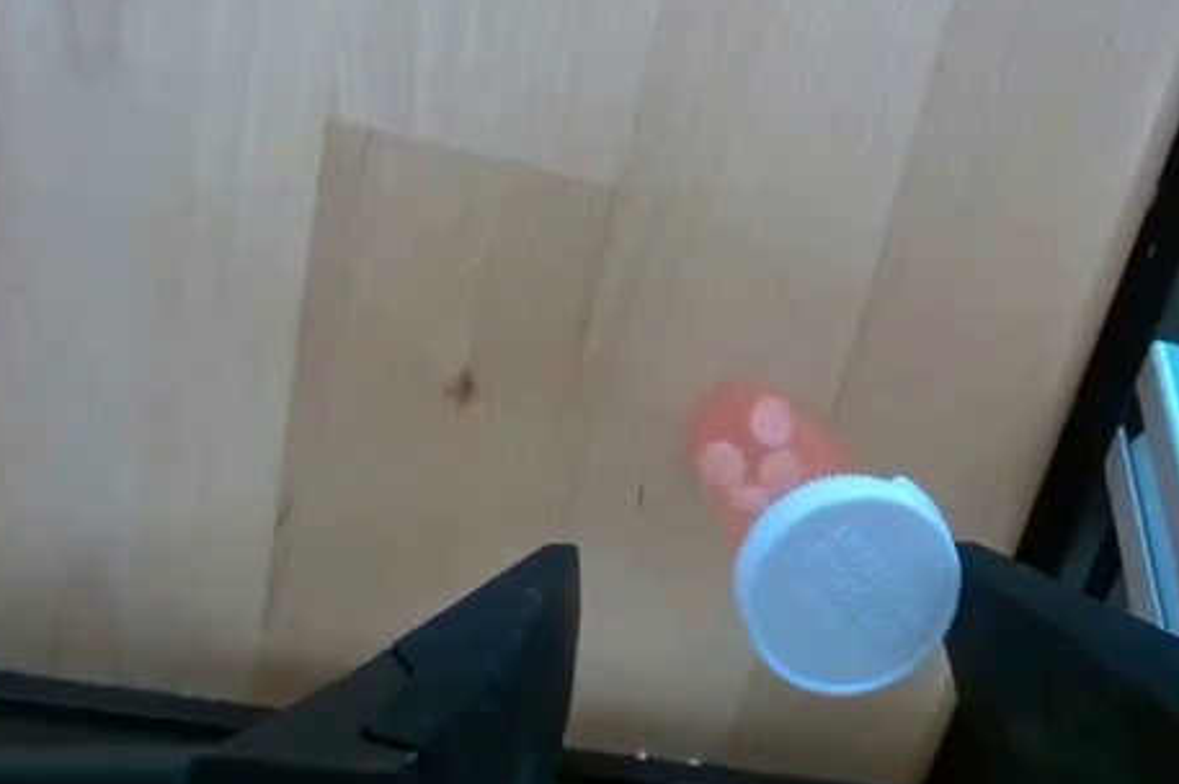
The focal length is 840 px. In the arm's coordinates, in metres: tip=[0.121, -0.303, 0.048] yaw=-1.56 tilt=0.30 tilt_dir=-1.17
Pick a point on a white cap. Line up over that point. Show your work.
White cap: at (844, 581)
Where the gripper would land: (749, 585)
Error right in the image ~ 0.004 m
Error up in the image ~ 0.008 m
Image right, in the arm's axes = (cos(yaw), sin(yaw)) = (cos(-1.56), sin(-1.56)) = (0.011, -1.000)
Image up, in the arm's axes = (-sin(yaw), cos(yaw)) = (1.000, 0.011)
Move = error right * image right + error up * image up = 0.004 * (0.011, -1.000) + 0.008 * (1.000, 0.011) = (0.008, -0.004) m
New position = tip + move = (0.121, -0.303) + (0.008, -0.004) = (0.129, -0.307) m
Distance to move = sqrt(0.008**2 + (-0.004)**2) = 0.009 m
Lined up already (within 0.02 m)? 0.009 < 0.02, so yes
